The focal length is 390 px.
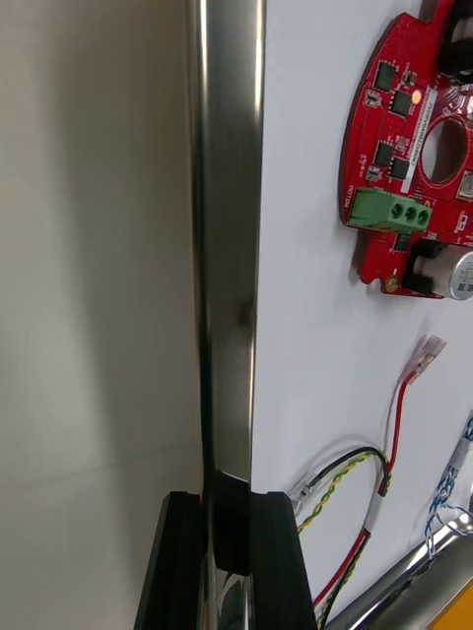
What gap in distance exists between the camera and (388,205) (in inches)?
5.44

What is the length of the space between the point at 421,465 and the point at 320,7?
0.815 feet

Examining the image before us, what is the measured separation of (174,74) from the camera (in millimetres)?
101

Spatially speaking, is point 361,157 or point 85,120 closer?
point 85,120

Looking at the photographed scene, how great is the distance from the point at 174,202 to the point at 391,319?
0.401 ft

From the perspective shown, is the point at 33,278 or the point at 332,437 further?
the point at 332,437

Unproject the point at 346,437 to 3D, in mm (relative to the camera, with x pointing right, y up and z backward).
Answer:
(63, -65, -205)

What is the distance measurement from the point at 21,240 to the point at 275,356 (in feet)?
0.335

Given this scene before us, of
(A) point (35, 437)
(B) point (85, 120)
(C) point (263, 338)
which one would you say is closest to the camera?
(B) point (85, 120)

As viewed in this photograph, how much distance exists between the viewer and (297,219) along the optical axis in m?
0.141

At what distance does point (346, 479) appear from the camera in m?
0.219

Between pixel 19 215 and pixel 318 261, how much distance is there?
105mm

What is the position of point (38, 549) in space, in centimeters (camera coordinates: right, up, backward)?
(-6.9, -8.6, -14.0)

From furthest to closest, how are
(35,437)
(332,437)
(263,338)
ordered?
(332,437) → (263,338) → (35,437)

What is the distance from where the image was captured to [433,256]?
0.510 ft

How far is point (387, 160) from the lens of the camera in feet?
0.479

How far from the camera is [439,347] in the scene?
203 millimetres

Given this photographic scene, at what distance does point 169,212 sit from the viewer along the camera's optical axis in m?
0.115

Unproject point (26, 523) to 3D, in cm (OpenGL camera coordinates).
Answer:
(-7.0, -7.2, -13.3)

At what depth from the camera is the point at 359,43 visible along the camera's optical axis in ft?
0.412

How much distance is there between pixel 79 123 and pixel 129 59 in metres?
0.020

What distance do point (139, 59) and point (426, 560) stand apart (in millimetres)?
368

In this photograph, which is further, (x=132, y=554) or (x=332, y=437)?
(x=332, y=437)
